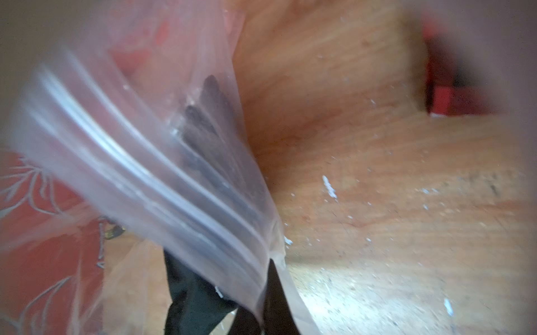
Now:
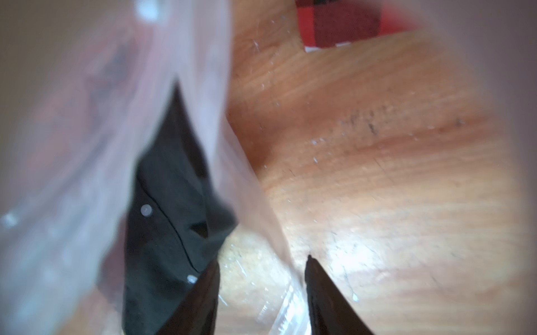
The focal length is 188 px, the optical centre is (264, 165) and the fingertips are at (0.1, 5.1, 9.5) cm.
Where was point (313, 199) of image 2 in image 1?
[420, 242]
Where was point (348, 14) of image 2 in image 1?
[485, 96]
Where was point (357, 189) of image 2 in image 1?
[473, 242]
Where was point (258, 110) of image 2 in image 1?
[368, 154]
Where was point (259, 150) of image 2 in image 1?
[364, 188]
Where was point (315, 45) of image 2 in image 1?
[443, 113]
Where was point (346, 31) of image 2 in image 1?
[479, 108]
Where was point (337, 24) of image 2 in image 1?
[473, 102]
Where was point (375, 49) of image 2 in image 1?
[500, 121]
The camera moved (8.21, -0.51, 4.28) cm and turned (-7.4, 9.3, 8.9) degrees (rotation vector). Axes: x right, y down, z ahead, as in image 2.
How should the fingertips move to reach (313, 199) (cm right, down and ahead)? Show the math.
Same point in image 1: (420, 242)
Lens distortion: small
Corrected for the turn = (420, 242) rotated by (7.4, -9.3, -8.9) degrees = (377, 189)
Disparity in x = 377 - 313 = 64 px
Pixels from centre = 377 - 264 = 113 px
Depth = (focal length * move right - pixels from centre * move ahead) / disparity = (188 * 8.21 - 113 * 4.28) / 64 = (1543.48 - 483.64) / 64 = 1059.84 / 64 = 16.6 cm
Right of the camera ≈ 4.4 cm
Down from the camera ≈ 2.8 cm
From the fingertips = (right, down, depth) - fingertips = (4.4, 2.8, 16.6) - (0.1, 5.1, 9.5) = (4.3, -2.3, 7.1) cm
Between the fingers? no
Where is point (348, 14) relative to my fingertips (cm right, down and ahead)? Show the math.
Same point in image 1: (485, 96)
Lens distortion: small
Corrected for the turn = (485, 96) rotated by (7.4, -9.3, -8.9) degrees = (421, 51)
Disparity in x = 421 - 348 = 73 px
Pixels from centre = 421 - 264 = 157 px
Depth = (focal length * move right - pixels from centre * move ahead) / disparity = (188 * 8.21 - 157 * 4.28) / 73 = (1543.48 - 671.96) / 73 = 871.52 / 73 = 11.9 cm
Right of the camera ≈ 5.4 cm
Down from the camera ≈ -9.0 cm
From the fingertips = (right, down, depth) - fingertips = (5.4, -9.0, 11.9) - (0.1, 5.1, 9.5) = (5.3, -14.1, 2.4) cm
Between the fingers? no
